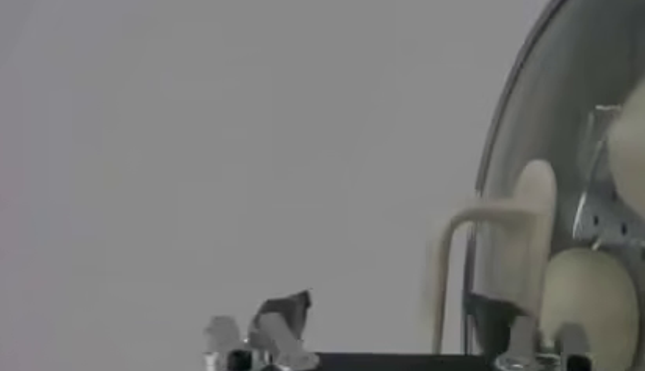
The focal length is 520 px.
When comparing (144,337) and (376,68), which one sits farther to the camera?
(144,337)

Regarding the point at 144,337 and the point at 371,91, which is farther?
the point at 144,337

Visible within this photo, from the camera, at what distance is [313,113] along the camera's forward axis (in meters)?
0.528

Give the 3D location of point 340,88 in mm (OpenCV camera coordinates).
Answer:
(19, -99, 525)

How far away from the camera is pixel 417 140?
1.747ft

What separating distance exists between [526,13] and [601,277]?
0.330 m

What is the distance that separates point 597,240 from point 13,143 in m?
0.527

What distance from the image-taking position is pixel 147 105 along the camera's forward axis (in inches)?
20.56

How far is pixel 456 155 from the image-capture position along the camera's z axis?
0.535 m

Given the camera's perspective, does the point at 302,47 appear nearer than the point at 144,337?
Yes

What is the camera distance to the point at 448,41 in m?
0.516

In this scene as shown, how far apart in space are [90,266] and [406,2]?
16.46 inches

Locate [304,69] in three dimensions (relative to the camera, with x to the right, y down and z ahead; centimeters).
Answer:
(-1.7, -11.6, 52.1)

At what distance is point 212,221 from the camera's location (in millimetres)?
544

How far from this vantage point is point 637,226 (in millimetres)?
285

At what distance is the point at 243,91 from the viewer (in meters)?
0.523

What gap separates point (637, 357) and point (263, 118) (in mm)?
384

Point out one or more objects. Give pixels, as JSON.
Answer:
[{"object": "cover", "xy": [561, 93]}]
